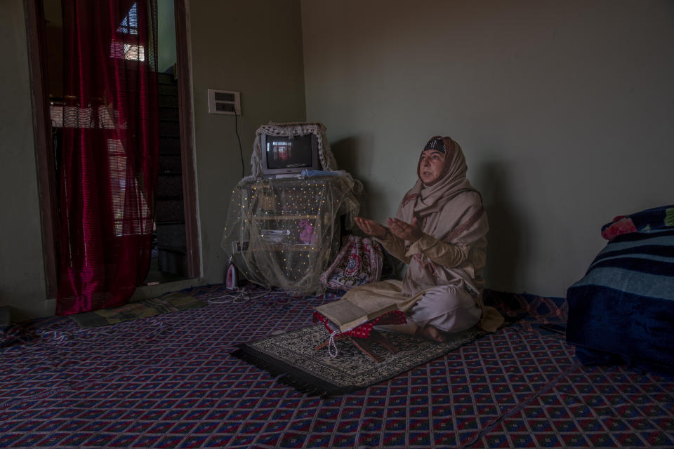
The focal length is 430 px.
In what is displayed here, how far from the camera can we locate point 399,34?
11.0 ft

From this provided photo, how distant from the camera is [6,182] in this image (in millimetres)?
2881

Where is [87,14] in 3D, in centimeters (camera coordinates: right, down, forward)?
(-185, -155, 315)

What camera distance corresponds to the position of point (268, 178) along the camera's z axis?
346 cm

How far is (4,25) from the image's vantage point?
2.84m

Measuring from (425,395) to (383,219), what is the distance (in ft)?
6.83

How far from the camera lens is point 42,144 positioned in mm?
3004

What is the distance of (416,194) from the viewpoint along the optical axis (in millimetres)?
2621

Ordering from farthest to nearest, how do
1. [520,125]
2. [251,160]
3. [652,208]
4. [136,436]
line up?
[251,160]
[520,125]
[652,208]
[136,436]

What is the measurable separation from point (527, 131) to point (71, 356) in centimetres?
286

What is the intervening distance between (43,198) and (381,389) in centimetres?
275

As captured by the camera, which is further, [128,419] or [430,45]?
[430,45]

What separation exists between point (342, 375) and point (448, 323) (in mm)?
678

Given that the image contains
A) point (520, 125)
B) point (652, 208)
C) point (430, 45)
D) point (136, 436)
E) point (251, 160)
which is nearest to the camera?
point (136, 436)

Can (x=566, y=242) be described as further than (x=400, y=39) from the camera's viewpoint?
No

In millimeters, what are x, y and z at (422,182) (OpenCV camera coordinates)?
(529, -259, 2639)

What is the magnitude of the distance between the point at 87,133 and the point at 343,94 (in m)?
2.13

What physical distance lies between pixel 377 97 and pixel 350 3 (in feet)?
3.11

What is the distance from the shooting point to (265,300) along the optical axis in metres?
3.27

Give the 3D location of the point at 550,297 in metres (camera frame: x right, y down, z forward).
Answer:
(1.28, 0.44, 2.55)

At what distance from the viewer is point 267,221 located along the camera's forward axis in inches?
133

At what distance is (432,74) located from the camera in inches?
123

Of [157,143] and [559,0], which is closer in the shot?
[559,0]
